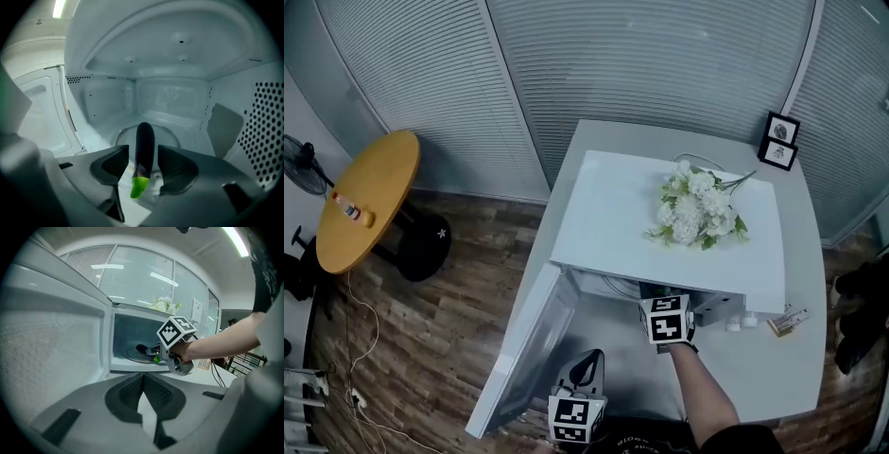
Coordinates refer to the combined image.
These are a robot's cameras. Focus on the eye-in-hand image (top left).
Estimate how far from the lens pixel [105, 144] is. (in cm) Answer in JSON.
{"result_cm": 15.3}
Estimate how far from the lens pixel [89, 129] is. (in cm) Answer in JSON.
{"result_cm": 16.3}
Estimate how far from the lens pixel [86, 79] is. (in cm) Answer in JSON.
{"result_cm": 12.9}
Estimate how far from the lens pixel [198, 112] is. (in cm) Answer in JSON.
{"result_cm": 20.2}
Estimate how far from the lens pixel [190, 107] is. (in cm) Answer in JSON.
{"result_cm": 21.9}
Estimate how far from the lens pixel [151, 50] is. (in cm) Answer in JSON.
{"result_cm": 10.4}
